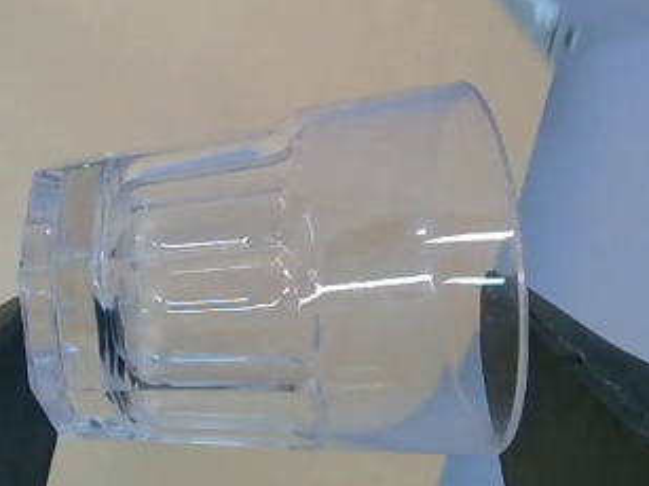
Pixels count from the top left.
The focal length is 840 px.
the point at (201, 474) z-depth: 359 millimeters
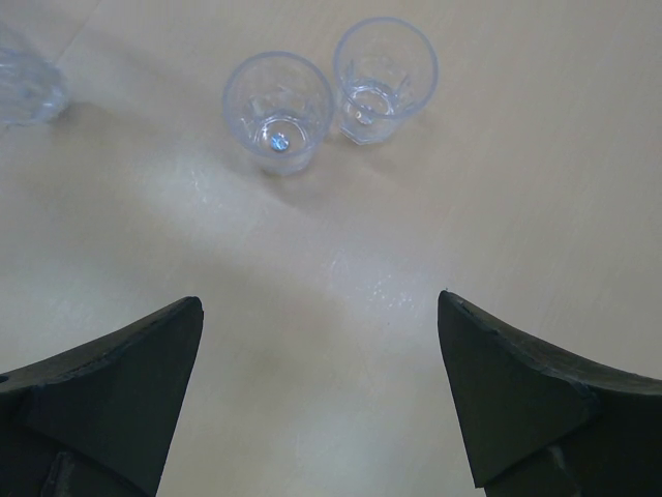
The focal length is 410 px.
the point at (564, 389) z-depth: 68 millimeters
